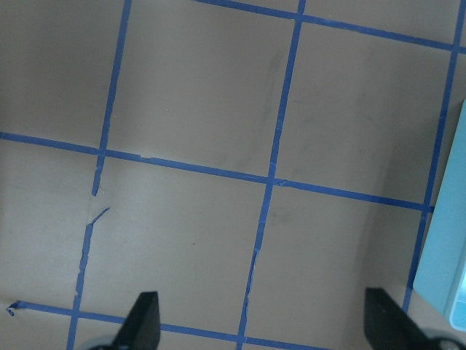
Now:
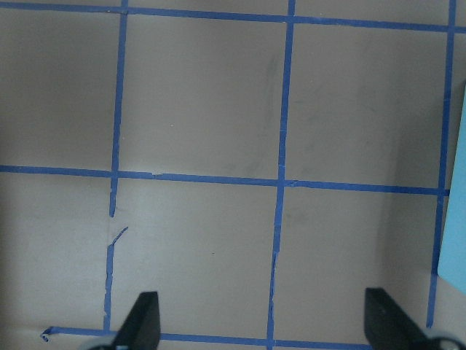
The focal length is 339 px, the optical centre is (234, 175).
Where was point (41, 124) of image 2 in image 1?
[31, 91]
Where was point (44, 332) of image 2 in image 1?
[11, 306]
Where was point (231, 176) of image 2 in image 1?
[221, 168]
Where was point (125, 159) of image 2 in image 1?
[114, 138]
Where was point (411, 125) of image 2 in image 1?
[404, 138]
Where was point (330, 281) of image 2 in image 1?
[308, 284]
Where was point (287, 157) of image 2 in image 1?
[280, 155]
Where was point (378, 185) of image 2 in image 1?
[365, 194]
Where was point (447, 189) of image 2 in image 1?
[432, 206]
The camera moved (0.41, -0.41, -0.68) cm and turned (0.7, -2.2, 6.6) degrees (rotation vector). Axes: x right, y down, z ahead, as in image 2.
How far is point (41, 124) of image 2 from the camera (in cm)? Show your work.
Same point in image 1: (31, 91)
Lens distortion: small
Corrected for the turn = (31, 91) rotated by (-0.7, 2.2, -6.6) degrees = (41, 120)
Shift in y = 120 - 124 = -4 px, too small to triangulate
Estimated depth ~ 50.0 cm
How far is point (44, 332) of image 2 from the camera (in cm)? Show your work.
Same point in image 1: (11, 306)
Lens distortion: small
Corrected for the turn = (11, 306) rotated by (-0.7, 2.2, -6.6) degrees = (44, 331)
Shift in y = 331 - 332 = -1 px, too small to triangulate
Estimated depth ~ 50.6 cm
